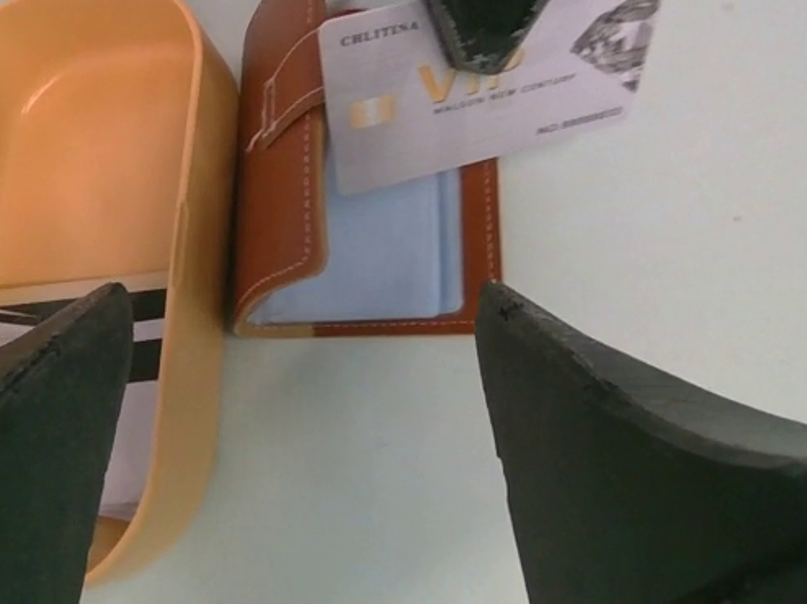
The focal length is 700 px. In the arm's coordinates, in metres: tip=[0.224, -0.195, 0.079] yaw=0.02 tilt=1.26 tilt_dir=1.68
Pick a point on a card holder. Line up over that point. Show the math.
Card holder: at (371, 262)
Spot straight below the gripper: (370, 353)
Gap right in the picture ≈ 0.003 m
Gap up in the picture ≈ 0.026 m
Picture right, in the arm's axes = (cos(yaw), sin(yaw)) = (cos(0.02), sin(0.02)) = (1.000, 0.020)
Picture up, in the arm's axes = (-sin(yaw), cos(yaw)) = (-0.020, 1.000)
Move = gap right × picture right + gap up × picture up = 0.003 × (1.000, 0.020) + 0.026 × (-0.020, 1.000) = (0.002, 0.026) m
Goal = tip + move = (0.224, -0.195) + (0.002, 0.026) = (0.226, -0.169) m
Distance to move = √(0.002² + 0.026²) = 0.026 m
Lined up before the move (within 0.02 m)? 0.026 ≥ 0.02, so no
